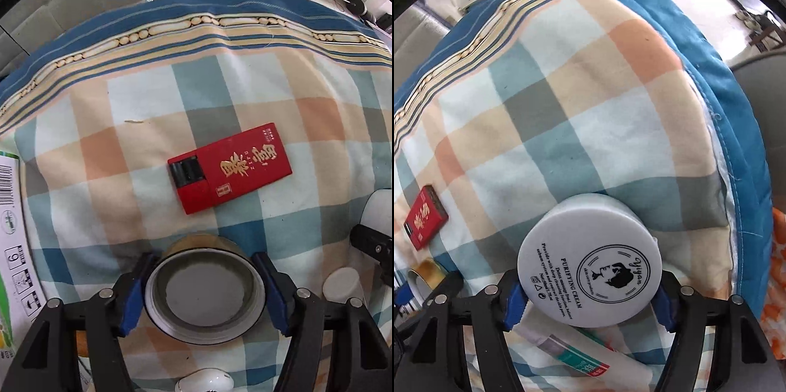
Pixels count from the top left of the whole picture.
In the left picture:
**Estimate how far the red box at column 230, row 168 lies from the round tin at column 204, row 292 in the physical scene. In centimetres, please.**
~7.1 cm

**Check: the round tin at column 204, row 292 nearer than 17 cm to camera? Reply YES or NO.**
YES

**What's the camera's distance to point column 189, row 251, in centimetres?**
9.0 cm.

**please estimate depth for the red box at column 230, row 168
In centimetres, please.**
Approximately 10.5 cm.

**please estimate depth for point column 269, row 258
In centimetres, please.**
11.1 cm from the camera.

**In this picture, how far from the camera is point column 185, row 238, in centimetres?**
Looks like 10.8 cm.

